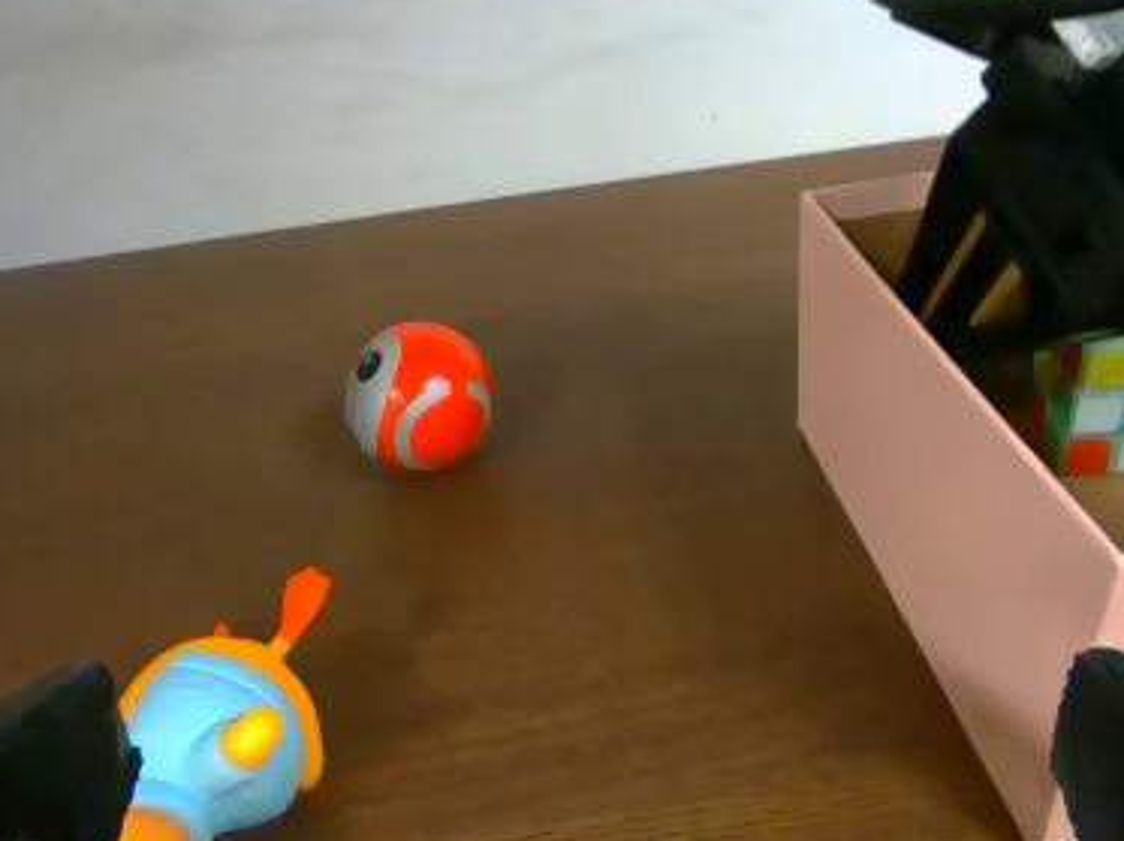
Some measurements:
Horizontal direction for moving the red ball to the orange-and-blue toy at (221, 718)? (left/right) left
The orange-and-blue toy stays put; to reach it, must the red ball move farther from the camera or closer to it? closer
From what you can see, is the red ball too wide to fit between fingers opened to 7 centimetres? no
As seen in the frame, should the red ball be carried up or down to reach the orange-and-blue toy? down
